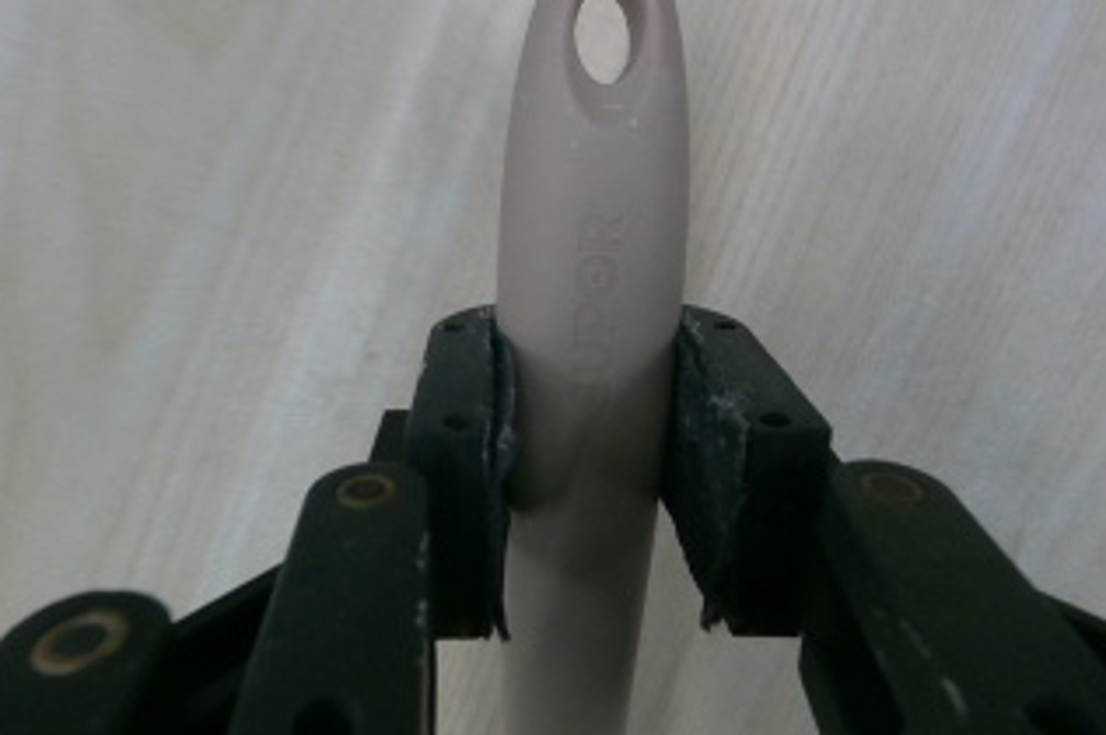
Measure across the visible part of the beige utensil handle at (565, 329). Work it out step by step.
Actual span ≈ 2.1 cm
Opposite edges: (497, 326), (668, 336)
Span in the image = √((668 − 497)² + (336 − 326)²) = 171 px
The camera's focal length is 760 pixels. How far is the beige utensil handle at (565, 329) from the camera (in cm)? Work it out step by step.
Depth = focal length × actual span ÷ span in the image = 760 × 2.1 ÷ 171 = 9.3 cm
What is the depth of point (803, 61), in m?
0.125
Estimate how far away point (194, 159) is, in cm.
13.6
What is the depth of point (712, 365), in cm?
8.6
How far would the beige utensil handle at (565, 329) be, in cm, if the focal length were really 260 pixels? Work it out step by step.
Depth = focal length × actual span ÷ span in the image = 260 × 2.1 ÷ 171 = 3.2 cm
